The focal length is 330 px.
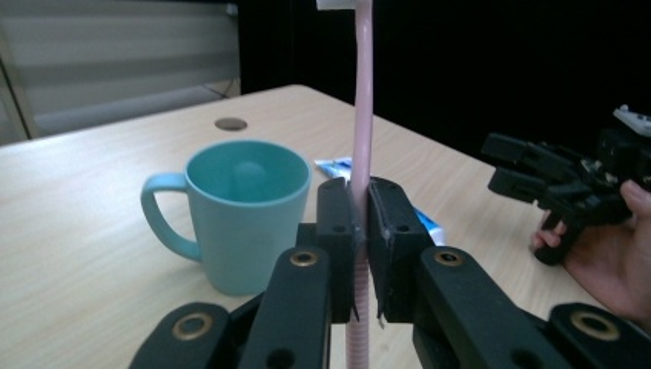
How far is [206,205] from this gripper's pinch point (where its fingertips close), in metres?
0.123

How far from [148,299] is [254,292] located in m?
0.079

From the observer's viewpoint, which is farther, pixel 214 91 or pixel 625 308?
pixel 214 91

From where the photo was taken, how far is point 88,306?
0.779 ft

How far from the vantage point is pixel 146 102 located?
1597mm

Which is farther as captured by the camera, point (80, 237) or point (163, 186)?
point (80, 237)

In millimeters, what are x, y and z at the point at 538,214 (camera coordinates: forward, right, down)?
(440, 282, 39)

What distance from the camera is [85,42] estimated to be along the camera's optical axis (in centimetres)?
123.2

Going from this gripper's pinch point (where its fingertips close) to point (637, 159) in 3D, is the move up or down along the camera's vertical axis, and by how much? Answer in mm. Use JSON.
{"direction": "up", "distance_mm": 29}

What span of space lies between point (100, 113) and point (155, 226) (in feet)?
4.885

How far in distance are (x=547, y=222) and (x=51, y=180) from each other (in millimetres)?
506

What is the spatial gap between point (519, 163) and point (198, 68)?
5.445 feet

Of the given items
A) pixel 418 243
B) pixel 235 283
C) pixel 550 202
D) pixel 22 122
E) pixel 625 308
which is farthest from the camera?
pixel 22 122

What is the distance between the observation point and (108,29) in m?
1.273

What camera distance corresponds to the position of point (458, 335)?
5.4cm

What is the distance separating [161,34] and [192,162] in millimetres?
1504

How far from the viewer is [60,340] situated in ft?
0.709

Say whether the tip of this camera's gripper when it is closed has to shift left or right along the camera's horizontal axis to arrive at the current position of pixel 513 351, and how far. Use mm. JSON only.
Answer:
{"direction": "right", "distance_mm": 18}

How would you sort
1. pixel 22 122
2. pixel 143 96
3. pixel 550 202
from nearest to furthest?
pixel 550 202, pixel 22 122, pixel 143 96

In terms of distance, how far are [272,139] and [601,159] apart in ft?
1.276

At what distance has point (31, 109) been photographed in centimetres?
120.2

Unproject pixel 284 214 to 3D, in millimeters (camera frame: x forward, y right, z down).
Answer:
(219, -27, 19)

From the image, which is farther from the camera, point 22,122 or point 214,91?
point 214,91

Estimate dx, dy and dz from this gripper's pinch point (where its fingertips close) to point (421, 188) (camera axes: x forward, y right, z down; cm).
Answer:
(33.5, 11.9, -0.3)

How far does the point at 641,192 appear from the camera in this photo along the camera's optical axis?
27.2cm

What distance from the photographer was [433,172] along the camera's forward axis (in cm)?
48.9

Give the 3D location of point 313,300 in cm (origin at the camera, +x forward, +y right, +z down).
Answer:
(5.8, -0.2, 2.0)
